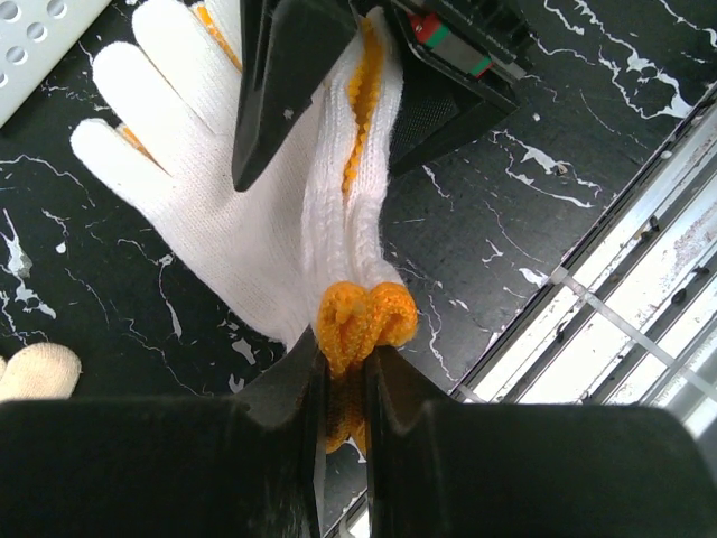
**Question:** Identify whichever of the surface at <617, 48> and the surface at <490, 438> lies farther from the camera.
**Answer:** surface at <617, 48>

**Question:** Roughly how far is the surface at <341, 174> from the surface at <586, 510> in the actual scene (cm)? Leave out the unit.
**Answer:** 12.9

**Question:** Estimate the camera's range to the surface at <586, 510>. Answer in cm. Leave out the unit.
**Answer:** 2.9

